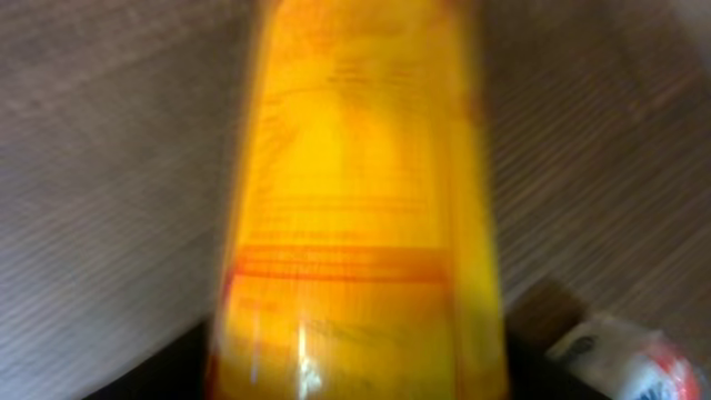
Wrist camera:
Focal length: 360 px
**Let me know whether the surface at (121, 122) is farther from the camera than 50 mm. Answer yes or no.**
Yes.

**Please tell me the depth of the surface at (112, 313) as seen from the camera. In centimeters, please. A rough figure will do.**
Somewhere near 10 cm.

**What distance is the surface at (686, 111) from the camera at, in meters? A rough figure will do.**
About 0.15 m from the camera.

